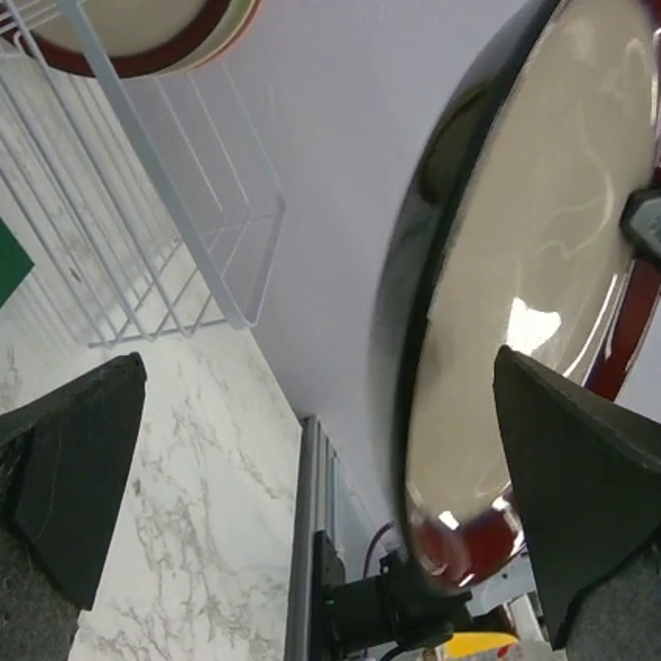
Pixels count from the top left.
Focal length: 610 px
**Should the hand be moved left or right to match up with the red-rimmed plate at pixel (579, 111)?**
Right.

**Find the depth of the red-rimmed plate at pixel (579, 111).**
Approx. 7.4 inches.

